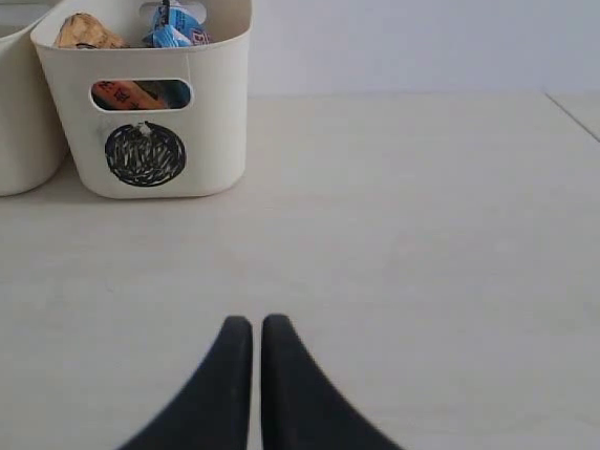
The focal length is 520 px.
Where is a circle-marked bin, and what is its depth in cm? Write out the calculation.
Position in the image: (199, 162)
Edge pixels: (51, 90), (247, 90)
Span in the image = 247 − 51 = 196 px
Physical span ≈ 15.8 cm
Depth = focal length × physical span / span in the image = 520 × 15.8 / 196 = 41.9 cm
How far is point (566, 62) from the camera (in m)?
0.647
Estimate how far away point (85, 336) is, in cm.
34.7
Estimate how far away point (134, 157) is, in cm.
44.6
